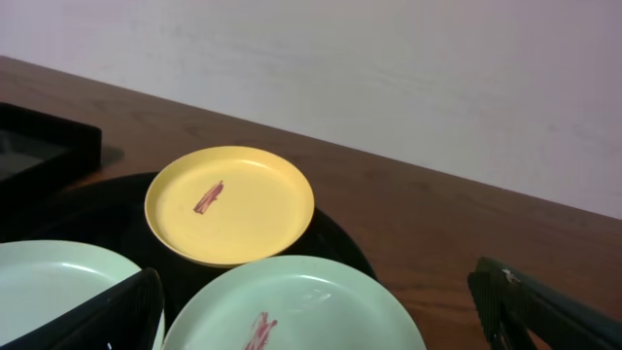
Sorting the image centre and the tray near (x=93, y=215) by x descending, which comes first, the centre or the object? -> the centre
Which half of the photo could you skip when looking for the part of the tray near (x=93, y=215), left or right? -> right
